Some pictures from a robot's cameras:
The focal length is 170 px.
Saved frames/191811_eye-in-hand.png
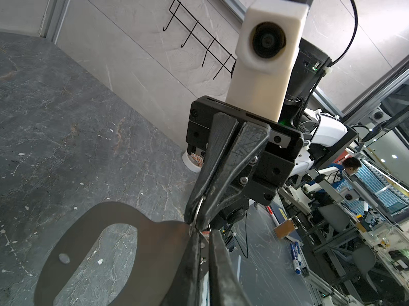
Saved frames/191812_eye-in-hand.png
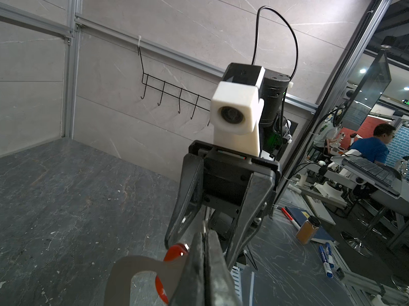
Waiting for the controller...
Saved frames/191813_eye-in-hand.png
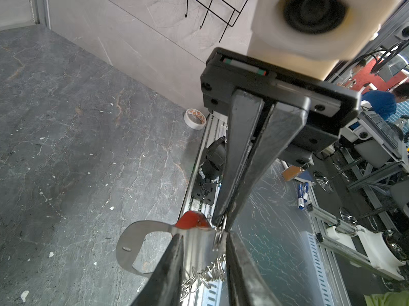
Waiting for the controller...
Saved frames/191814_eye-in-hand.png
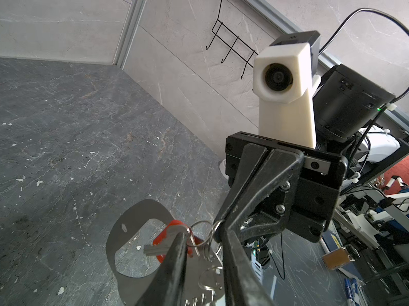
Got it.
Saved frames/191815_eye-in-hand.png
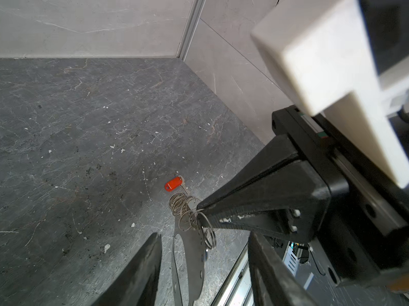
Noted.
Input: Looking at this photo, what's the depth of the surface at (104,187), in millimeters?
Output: 356 millimetres
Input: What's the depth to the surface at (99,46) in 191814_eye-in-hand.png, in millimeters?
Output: 657 millimetres
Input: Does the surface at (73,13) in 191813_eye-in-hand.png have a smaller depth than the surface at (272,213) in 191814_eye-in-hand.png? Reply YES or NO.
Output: NO
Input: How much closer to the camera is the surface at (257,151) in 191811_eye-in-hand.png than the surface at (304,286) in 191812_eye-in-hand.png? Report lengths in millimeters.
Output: 419 millimetres
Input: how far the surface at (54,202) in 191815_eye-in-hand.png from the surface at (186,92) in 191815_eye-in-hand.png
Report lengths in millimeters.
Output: 528 millimetres
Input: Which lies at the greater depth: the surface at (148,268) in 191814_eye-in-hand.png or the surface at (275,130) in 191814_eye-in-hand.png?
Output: the surface at (148,268) in 191814_eye-in-hand.png
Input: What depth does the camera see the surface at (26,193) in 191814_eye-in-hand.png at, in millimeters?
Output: 284 millimetres
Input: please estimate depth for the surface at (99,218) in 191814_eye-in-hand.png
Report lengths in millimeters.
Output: 321 millimetres
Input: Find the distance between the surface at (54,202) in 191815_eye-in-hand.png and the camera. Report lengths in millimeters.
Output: 308 millimetres
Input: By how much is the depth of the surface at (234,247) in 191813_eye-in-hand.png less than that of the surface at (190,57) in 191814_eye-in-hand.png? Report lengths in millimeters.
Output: 603 millimetres
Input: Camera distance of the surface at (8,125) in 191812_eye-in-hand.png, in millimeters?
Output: 591 millimetres
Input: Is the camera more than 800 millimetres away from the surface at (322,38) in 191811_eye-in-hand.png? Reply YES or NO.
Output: NO
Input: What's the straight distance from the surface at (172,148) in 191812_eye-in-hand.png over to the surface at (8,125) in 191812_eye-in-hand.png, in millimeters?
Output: 574 millimetres
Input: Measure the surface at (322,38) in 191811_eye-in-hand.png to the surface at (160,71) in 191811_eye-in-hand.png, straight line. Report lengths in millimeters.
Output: 576 millimetres
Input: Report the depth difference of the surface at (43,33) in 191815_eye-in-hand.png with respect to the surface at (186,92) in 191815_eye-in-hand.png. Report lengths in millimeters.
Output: -228 millimetres
